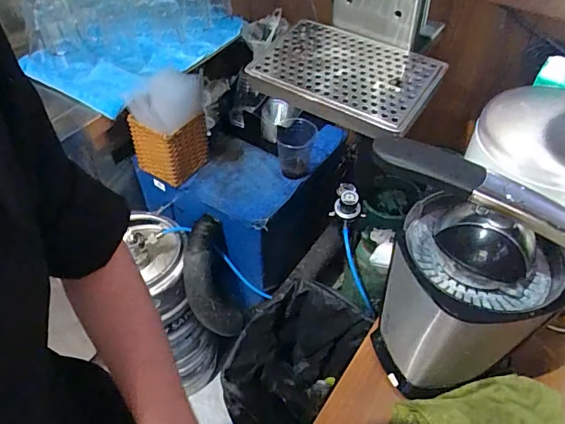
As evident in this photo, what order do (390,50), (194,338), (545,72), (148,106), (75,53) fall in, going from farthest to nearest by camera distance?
1. (194,338)
2. (75,53)
3. (148,106)
4. (545,72)
5. (390,50)

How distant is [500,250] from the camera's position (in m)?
0.422

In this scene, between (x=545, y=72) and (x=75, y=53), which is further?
(x=75, y=53)

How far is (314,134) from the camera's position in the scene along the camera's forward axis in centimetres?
105.4

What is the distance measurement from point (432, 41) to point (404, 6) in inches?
6.31

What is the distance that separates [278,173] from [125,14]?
0.499 meters

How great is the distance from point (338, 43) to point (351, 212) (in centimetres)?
39.4

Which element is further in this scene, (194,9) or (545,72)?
(194,9)

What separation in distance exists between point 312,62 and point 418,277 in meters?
0.346

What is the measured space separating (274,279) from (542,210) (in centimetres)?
83.6

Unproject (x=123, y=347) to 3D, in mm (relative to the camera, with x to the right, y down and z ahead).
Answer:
(-129, 110, 363)

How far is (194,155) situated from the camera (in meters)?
1.021

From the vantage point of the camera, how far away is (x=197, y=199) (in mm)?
991

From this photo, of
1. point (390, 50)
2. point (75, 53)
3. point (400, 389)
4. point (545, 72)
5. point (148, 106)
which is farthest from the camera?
point (75, 53)

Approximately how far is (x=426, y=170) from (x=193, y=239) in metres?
0.644

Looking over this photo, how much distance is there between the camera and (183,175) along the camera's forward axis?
3.305 ft

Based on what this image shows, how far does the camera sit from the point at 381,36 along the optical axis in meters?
0.621

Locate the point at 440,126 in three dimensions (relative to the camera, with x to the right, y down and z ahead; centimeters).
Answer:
(35.1, -19.0, 99.6)

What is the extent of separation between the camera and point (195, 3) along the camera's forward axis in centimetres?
103.3

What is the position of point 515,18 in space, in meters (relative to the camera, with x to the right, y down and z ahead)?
(0.373, -0.309, 0.716)

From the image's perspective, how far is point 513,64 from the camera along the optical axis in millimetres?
815

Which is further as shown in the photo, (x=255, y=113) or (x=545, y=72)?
(x=255, y=113)

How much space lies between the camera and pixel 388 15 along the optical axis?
24.04 inches
